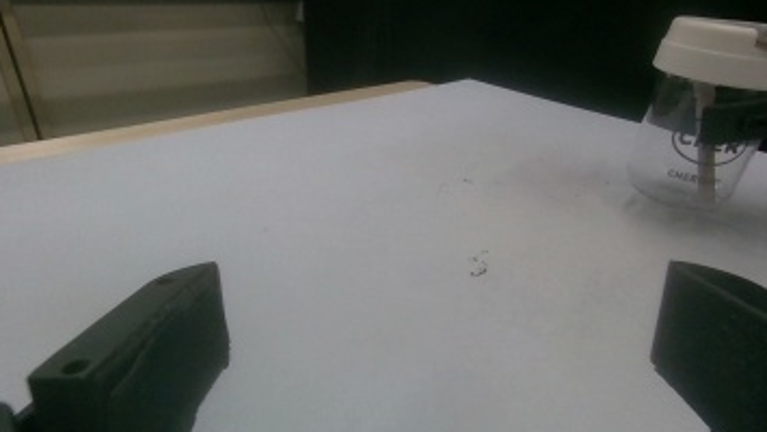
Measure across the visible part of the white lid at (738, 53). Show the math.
Actual size ≈ 3.5 cm
Edge pixels: (735, 87), (741, 23)
Size in pixels = √((741 - 735)² + (87 - 23)²) = 64 px
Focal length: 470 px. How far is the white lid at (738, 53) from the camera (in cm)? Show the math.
Depth = focal length · actual size / size in pixels = 470 · 3.5 / 64 = 25.7 cm
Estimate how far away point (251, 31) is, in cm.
160.6
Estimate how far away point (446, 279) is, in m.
0.257
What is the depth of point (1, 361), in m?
0.181
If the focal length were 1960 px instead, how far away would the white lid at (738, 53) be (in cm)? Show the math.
Depth = focal length · actual size / size in pixels = 1960 · 3.5 / 64 = 107.2 cm
